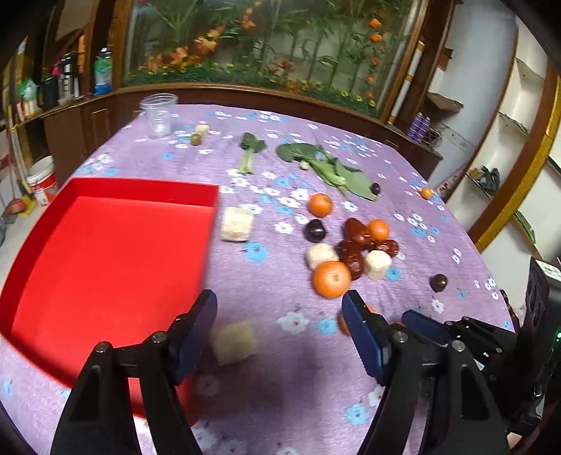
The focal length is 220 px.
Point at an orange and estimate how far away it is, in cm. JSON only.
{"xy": [332, 275], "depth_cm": 19.3}
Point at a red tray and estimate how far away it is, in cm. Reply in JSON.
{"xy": [112, 261], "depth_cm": 16.9}
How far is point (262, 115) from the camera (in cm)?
56.5
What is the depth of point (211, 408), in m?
0.113
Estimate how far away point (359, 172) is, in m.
0.429
